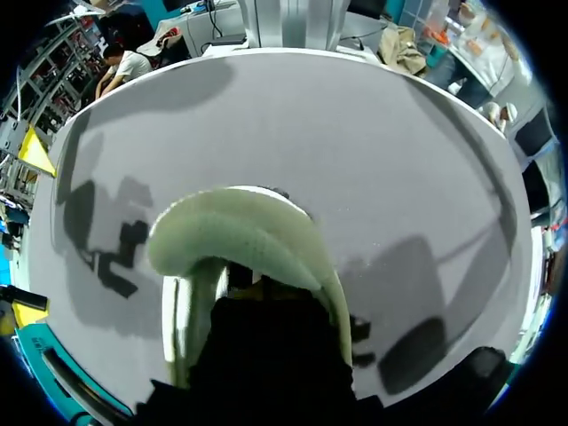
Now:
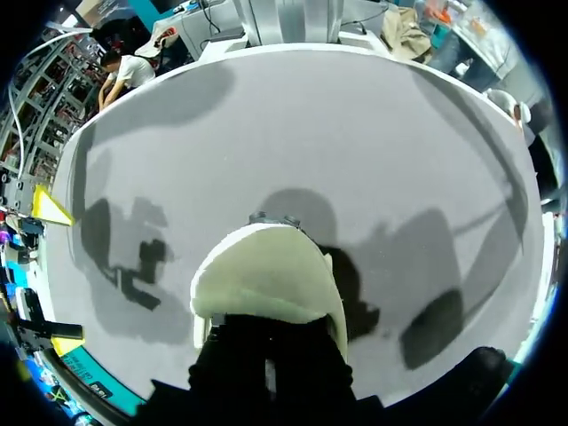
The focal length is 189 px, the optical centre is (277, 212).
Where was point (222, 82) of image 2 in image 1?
[222, 76]
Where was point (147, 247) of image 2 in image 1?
[129, 228]
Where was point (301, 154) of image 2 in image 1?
[293, 144]
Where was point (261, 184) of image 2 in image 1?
[252, 169]
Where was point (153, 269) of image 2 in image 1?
[133, 252]
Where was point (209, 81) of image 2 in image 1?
[209, 74]
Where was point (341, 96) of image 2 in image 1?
[335, 96]
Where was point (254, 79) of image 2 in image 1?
[253, 75]
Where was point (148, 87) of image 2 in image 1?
[149, 76]
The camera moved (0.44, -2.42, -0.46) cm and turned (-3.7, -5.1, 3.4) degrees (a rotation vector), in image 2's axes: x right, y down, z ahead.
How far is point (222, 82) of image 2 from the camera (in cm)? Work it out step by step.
In image 1: (222, 76)
Lens distortion: too large to triangulate
Depth by eye ≈ 21.6 cm
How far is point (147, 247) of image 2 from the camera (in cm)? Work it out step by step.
In image 1: (129, 228)
Lens distortion: too large to triangulate
Depth by eye ≈ 18.1 cm
